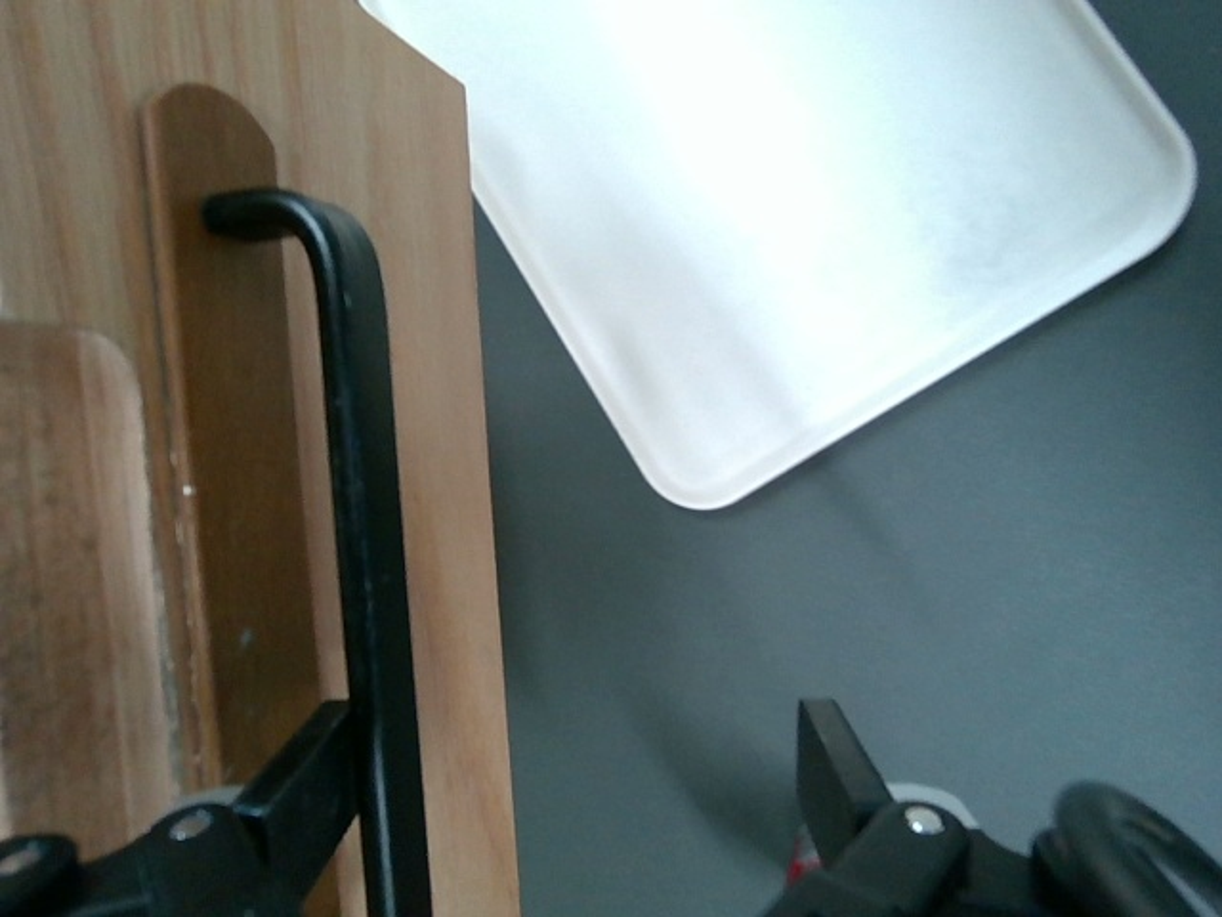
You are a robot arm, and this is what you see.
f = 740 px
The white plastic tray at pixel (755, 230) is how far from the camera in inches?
14in
